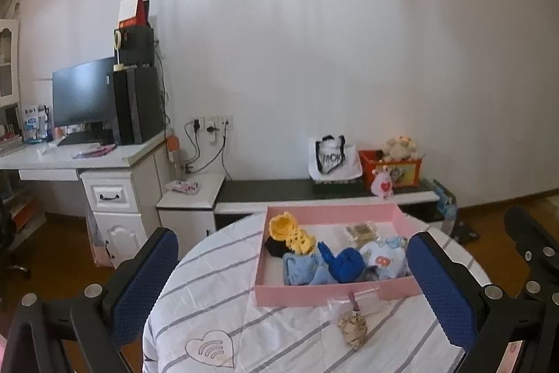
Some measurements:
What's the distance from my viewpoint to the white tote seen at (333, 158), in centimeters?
approx. 149.4 cm
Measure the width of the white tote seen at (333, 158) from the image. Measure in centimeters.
approx. 27.8 cm
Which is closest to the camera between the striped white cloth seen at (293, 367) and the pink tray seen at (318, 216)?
the striped white cloth
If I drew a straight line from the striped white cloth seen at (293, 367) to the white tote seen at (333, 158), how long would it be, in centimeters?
approx. 125.8 cm
